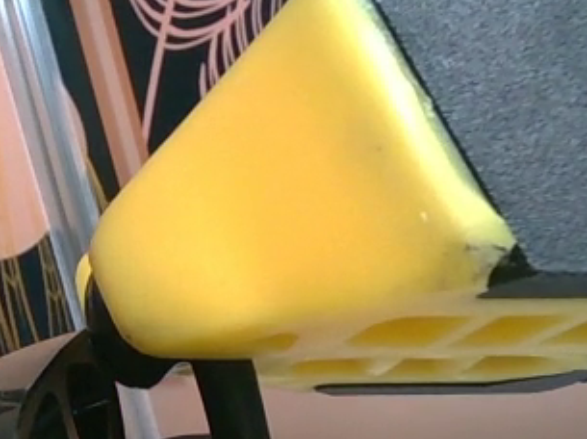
the spot at pixel (54, 24) distance from lens:
769mm.
range the spot at pixel (241, 309) to the spot at pixel (147, 33):
708mm.
depth to the spot at pixel (147, 33):
742mm.
the spot at pixel (87, 232)/the spot at pixel (362, 330) closer to camera:
The spot at pixel (362, 330).
sensor-to-spot at pixel (29, 235) distance:
751mm.
camera range to the spot at pixel (241, 309):
73mm.
